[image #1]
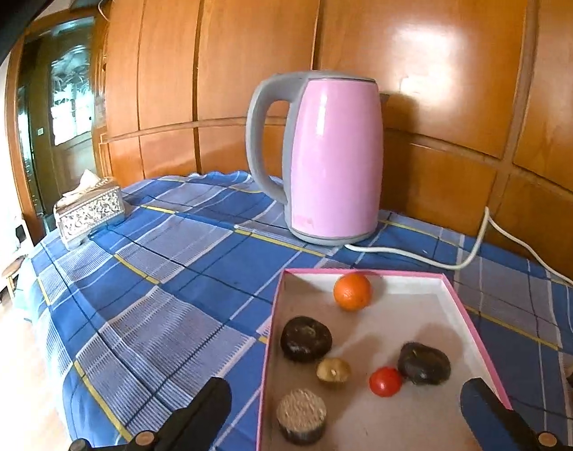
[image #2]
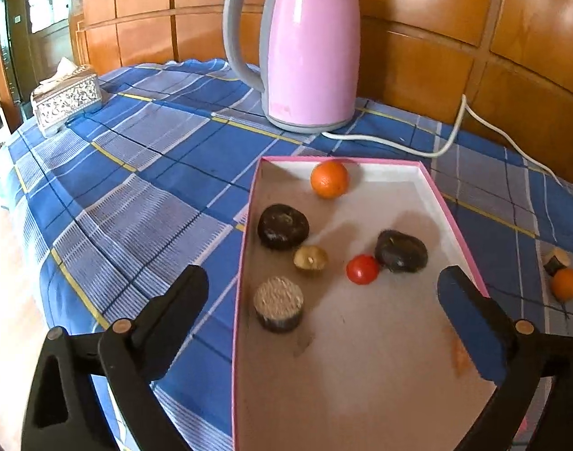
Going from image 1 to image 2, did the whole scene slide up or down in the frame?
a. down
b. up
b
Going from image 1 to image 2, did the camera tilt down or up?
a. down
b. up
a
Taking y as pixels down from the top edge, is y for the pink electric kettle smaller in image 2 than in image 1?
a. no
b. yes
b
